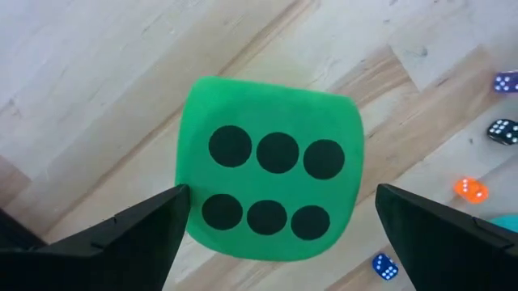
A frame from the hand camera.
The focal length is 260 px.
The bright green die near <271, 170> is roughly 74 millimetres across.
